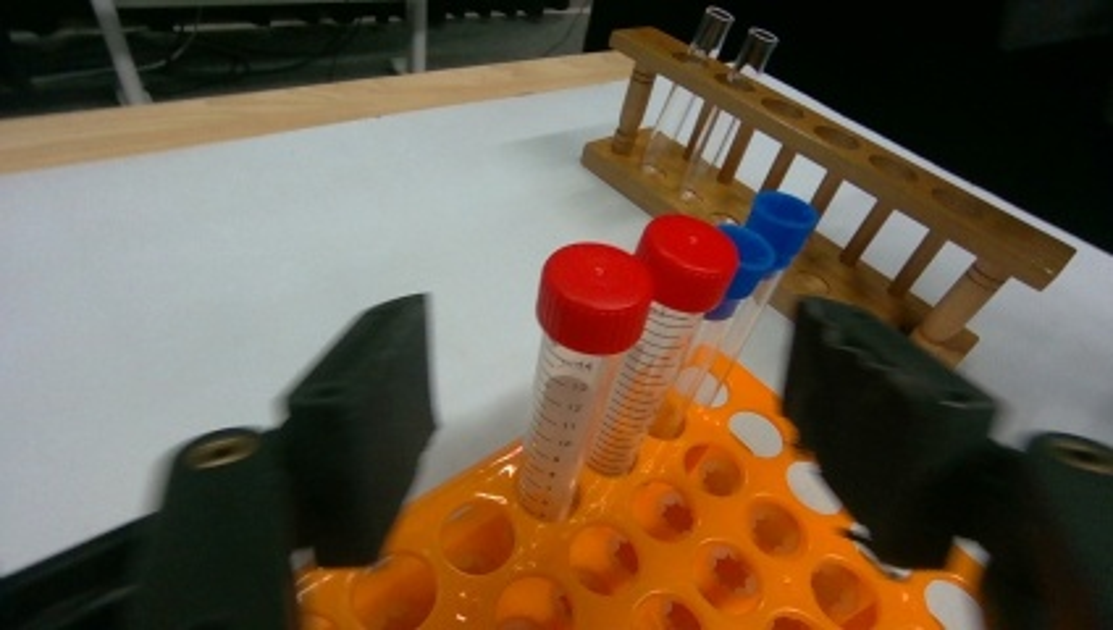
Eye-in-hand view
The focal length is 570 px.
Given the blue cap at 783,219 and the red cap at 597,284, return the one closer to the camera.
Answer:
The red cap
